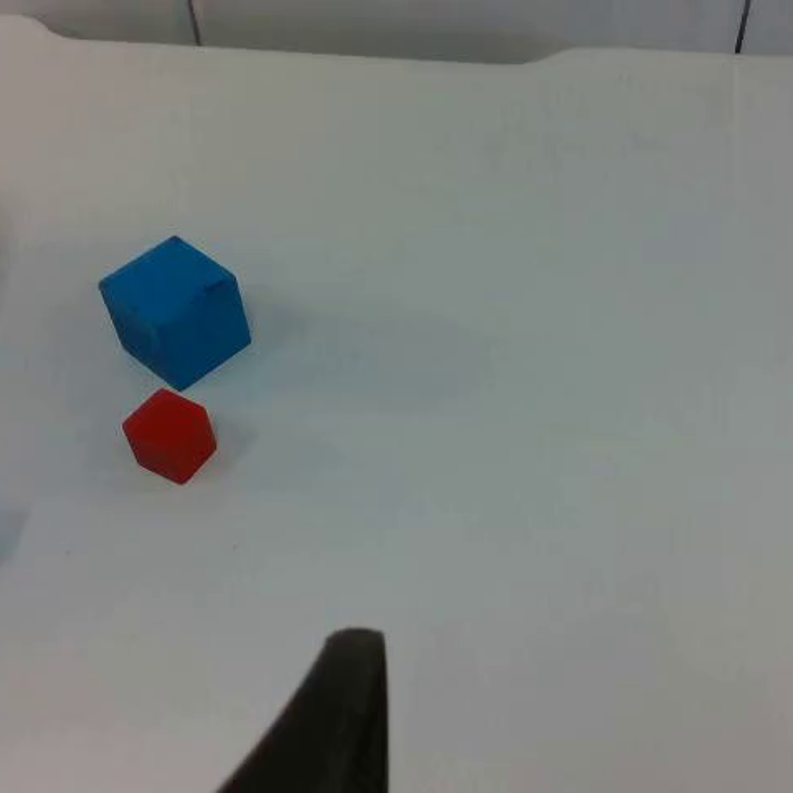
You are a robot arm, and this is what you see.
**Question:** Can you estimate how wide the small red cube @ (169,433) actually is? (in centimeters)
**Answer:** ~4.1 centimeters

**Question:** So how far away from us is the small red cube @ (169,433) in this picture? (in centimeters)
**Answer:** ~46.7 centimeters

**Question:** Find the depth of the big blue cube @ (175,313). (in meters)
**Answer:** ~0.489 meters

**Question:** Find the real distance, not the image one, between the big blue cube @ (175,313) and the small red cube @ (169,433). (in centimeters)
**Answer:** ~6.2 centimeters

